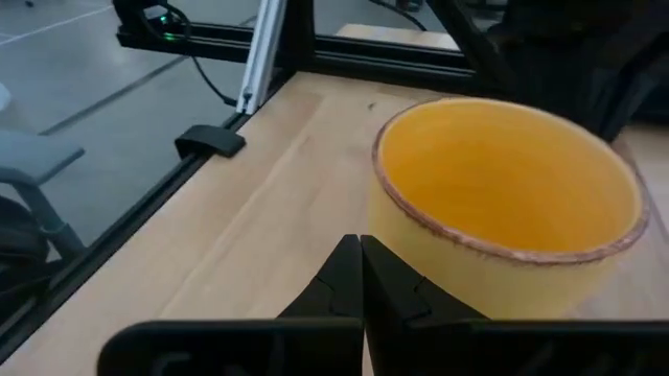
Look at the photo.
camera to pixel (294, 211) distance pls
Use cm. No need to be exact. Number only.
24

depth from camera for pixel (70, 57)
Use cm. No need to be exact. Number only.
248

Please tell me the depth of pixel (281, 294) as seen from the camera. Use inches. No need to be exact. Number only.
8

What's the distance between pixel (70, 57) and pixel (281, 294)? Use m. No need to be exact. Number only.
3.15

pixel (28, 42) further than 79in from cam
yep

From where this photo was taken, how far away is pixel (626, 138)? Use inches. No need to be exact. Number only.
12

